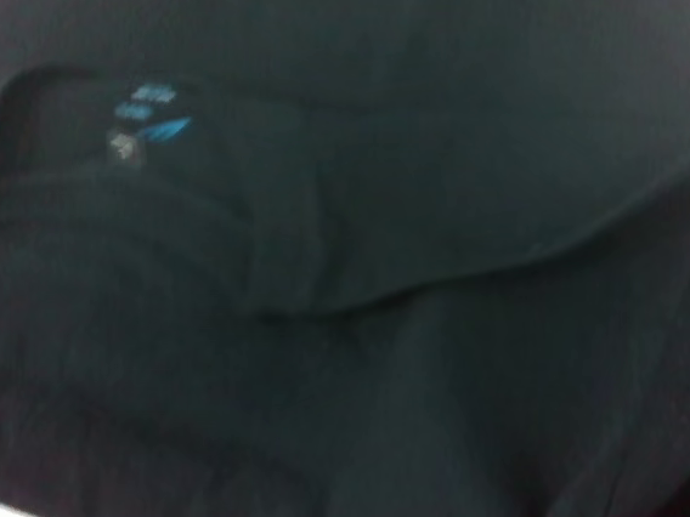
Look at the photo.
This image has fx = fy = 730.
sensor-to-point at (357,100) distance: 12.0 inches
the point at (601,32) camera distance: 10.9 inches
distance from camera to the point at (202,74): 13.2 inches
3D dist the point at (601,32) to the point at (530,89): 1.3 inches
the point at (573,0) z distance from camera: 11.3 inches
